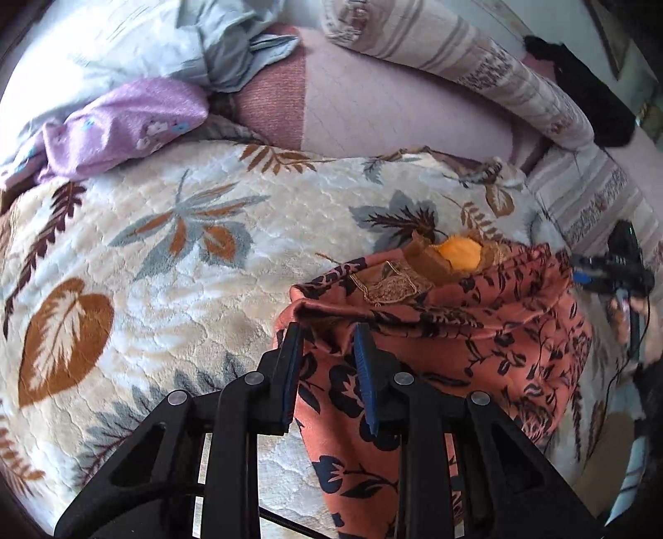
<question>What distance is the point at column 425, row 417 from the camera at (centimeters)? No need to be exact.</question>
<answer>That's 6 centimeters.</answer>
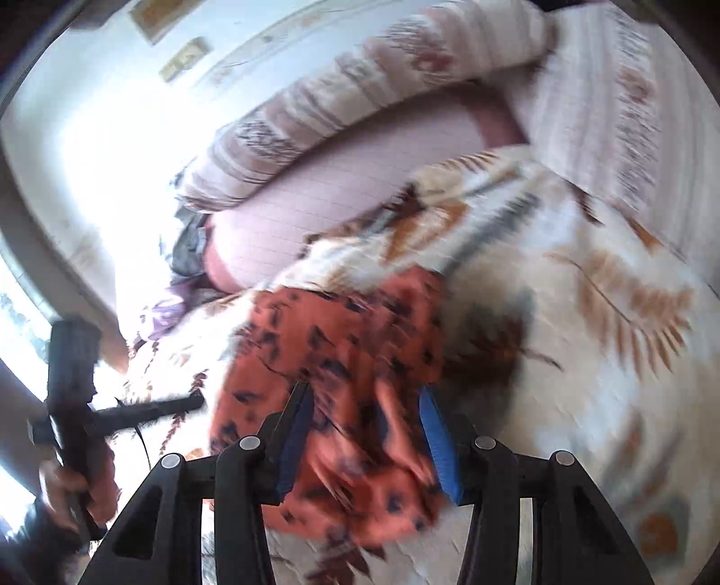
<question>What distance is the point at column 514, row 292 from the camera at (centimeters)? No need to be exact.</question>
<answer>That's 25 centimeters.</answer>
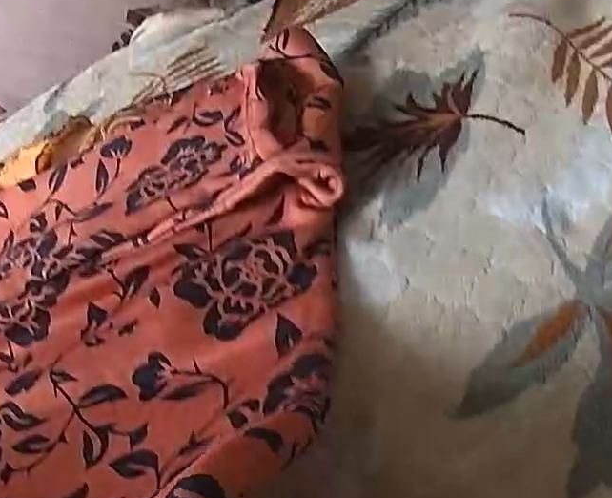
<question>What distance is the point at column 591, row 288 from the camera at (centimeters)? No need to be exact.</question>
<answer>That's 25 centimeters.</answer>
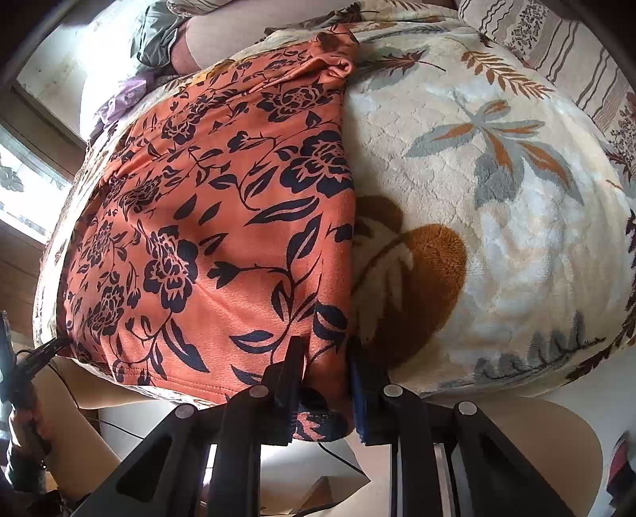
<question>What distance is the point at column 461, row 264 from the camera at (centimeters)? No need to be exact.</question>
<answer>That's 12 centimeters.</answer>
